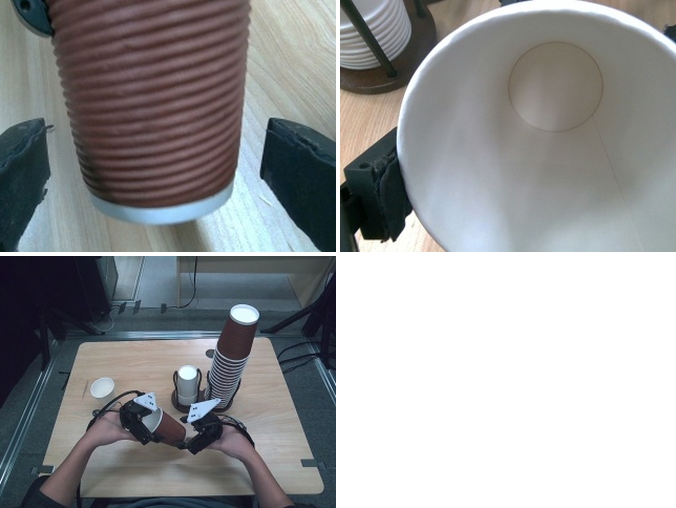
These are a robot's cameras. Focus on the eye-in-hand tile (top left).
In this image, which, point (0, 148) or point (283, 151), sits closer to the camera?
point (0, 148)

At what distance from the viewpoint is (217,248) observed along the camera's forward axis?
0.505ft

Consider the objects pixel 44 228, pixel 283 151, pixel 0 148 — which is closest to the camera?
pixel 0 148

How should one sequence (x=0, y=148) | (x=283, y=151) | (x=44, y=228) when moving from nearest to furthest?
(x=0, y=148) < (x=283, y=151) < (x=44, y=228)

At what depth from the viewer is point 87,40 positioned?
8.3cm

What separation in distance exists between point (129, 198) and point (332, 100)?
0.166 metres

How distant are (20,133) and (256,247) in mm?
133

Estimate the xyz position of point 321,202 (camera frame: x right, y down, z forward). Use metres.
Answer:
(0.038, 0.019, 0.077)

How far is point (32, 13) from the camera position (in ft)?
0.289

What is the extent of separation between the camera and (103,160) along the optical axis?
9.8 centimetres

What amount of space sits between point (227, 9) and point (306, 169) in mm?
51

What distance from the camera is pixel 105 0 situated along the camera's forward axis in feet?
0.252

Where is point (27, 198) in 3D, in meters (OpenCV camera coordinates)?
(-0.039, 0.020, 0.075)

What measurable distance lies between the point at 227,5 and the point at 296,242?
130mm

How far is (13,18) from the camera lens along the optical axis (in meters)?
0.246

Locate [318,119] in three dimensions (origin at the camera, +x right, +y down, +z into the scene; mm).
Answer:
(96, -4, 195)

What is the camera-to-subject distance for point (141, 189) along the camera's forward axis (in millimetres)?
98

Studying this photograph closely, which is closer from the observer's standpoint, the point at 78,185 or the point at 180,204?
the point at 180,204

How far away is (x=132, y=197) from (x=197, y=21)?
0.203 feet

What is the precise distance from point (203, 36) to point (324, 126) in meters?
0.142

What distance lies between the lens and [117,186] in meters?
0.100

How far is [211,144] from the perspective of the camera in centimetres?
9.7

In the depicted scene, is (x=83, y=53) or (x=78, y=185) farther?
(x=78, y=185)
